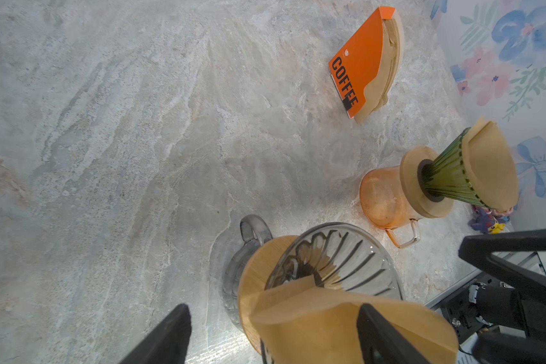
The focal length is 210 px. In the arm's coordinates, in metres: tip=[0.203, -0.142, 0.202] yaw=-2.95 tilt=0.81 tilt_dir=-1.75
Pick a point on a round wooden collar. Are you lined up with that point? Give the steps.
Round wooden collar: at (250, 283)
Where the gripper would land if lowered vertically: (219, 276)
Error right in the image ≈ 0.012 m
Error up in the image ≈ 0.003 m
Image right, in the arm's axes = (cos(yaw), sin(yaw)) = (cos(-2.95), sin(-2.95)) = (-0.982, -0.190)
Image up, in the arm's axes = (-sin(yaw), cos(yaw)) = (0.190, -0.982)
Move = error right · image right + error up · image up = 0.012 · (-0.982, -0.190) + 0.003 · (0.190, -0.982) = (-0.011, -0.005) m
Target = tip + move = (0.203, -0.142) + (-0.011, -0.005) = (0.192, -0.147) m
Distance to move = √((-0.011)² + (-0.005)²) = 0.012 m
Lined up (within 0.02 m)? 0.012 < 0.02, so yes
